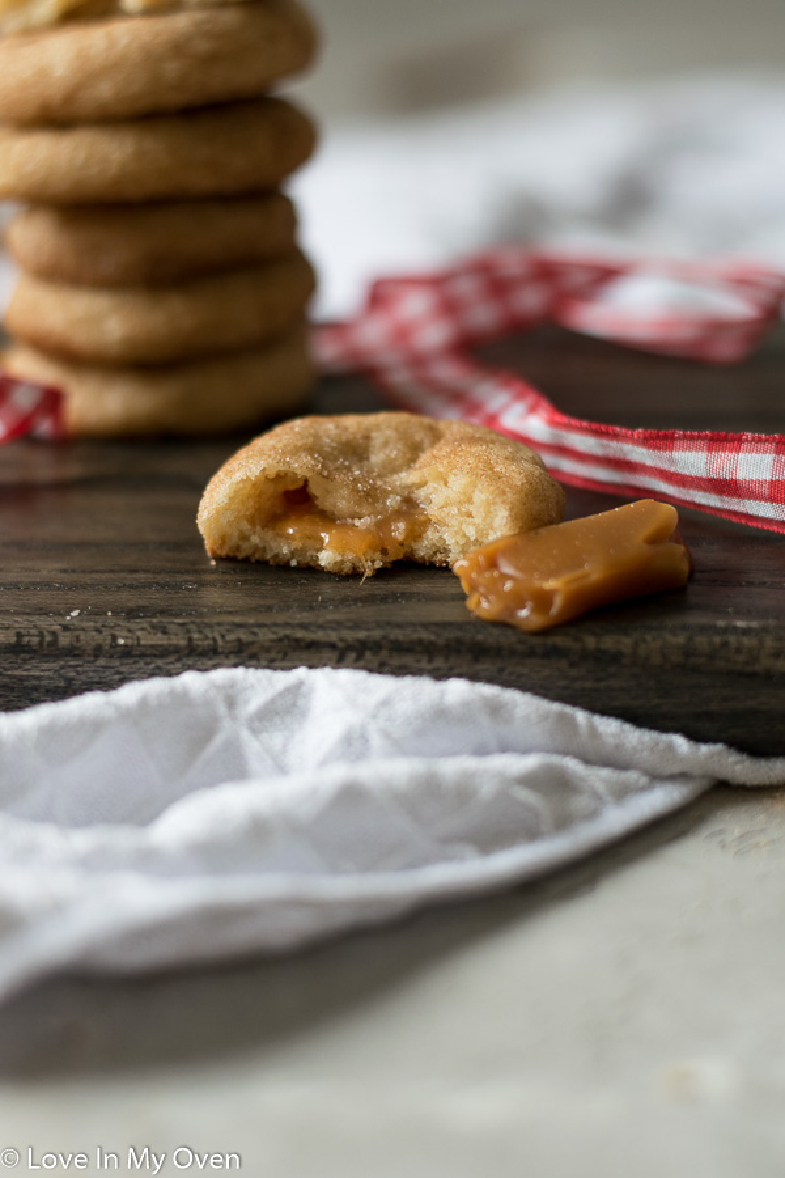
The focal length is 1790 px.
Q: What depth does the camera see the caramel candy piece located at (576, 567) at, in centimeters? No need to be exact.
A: 29 centimeters
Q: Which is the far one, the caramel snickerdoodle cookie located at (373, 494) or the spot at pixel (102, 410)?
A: The spot at pixel (102, 410)
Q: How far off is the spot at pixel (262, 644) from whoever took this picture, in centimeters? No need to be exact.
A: 29 centimeters
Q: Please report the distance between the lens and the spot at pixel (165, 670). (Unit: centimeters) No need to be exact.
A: 29 centimeters
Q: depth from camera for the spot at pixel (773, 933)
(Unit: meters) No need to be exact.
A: 0.26 meters
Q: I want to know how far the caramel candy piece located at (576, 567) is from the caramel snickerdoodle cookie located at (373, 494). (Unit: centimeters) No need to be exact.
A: 5 centimeters
